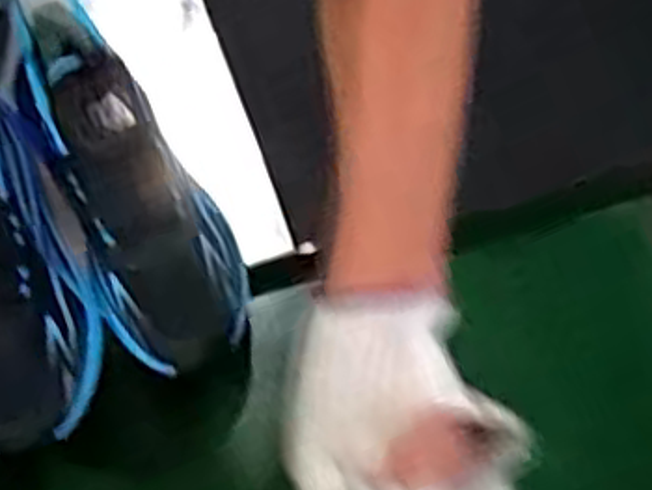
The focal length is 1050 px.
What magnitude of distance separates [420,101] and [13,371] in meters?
0.283

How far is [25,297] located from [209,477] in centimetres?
16.9

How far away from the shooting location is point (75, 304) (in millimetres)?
614

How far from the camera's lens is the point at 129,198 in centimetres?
59.6

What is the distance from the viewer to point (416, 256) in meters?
0.466

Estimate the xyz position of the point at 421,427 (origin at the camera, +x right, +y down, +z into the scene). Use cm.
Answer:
(4.2, 8.0, 46.2)

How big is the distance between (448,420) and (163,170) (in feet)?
0.776

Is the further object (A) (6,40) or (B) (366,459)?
(A) (6,40)

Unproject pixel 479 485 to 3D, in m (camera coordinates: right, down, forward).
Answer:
(0.069, 0.108, 0.476)

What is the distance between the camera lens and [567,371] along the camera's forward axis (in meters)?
0.747

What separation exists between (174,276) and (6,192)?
0.349 ft

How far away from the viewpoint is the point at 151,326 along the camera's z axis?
0.600 m

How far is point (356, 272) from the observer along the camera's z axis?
475 mm

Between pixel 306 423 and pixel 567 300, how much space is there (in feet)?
1.063

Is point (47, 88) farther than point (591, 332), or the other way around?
point (591, 332)

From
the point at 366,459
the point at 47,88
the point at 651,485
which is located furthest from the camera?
the point at 651,485

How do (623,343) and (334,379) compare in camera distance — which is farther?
(623,343)

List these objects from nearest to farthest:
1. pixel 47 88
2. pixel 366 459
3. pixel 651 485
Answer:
pixel 366 459
pixel 47 88
pixel 651 485

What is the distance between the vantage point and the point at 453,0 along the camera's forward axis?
0.443 meters

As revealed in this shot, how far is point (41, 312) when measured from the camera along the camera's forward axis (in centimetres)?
59.1

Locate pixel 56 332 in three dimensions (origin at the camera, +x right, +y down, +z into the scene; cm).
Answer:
(-15.4, 5.0, 59.4)

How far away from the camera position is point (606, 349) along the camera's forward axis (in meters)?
0.738

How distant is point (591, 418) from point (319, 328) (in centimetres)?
32.2
